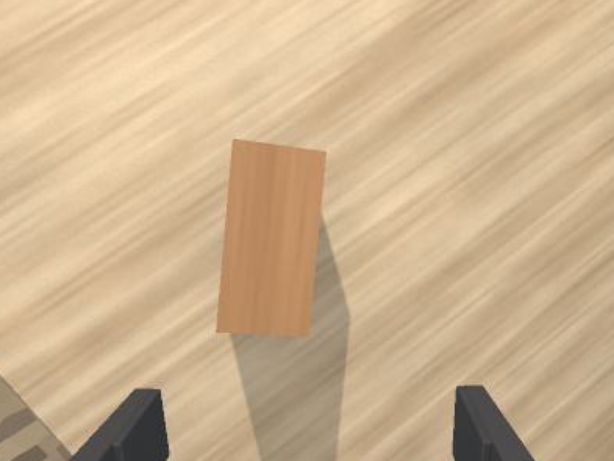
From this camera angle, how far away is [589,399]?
7.44 inches

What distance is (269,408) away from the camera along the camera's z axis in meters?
0.169

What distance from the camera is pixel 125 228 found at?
0.162 m

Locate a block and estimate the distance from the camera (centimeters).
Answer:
(271,239), 13.0 centimeters

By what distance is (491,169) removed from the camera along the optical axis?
0.182 m

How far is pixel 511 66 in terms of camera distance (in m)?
0.183

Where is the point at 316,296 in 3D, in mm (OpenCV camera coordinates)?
(5, 28, 172)

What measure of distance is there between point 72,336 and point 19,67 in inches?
3.89

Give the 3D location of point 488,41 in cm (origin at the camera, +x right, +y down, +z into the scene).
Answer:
(8.0, -8.2, 18.1)

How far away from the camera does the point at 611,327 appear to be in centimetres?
19.0

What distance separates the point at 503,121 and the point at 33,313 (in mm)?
206

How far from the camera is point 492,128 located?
7.16 inches

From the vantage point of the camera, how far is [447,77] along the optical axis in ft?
0.587
